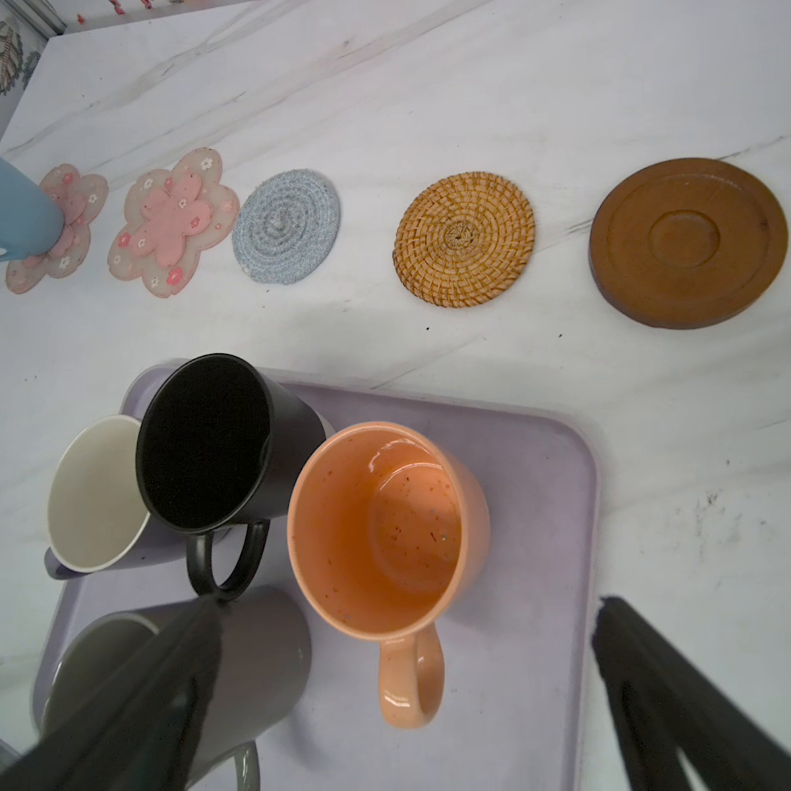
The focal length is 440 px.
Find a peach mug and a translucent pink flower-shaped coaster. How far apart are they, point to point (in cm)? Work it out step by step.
Peach mug: at (389, 506), depth ≈ 28.9 cm
Translucent pink flower-shaped coaster: at (178, 207), depth ≈ 44.5 cm
Difference across the image ≈ 32.3 cm
Depth difference = 44.5 - 28.9 = 15.6 cm
Distance = √(difference across the image² + depth difference²) = √(32.3² + 15.6²) = 35.9 cm
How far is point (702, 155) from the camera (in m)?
0.298
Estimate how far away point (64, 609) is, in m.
0.349
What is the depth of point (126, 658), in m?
0.229
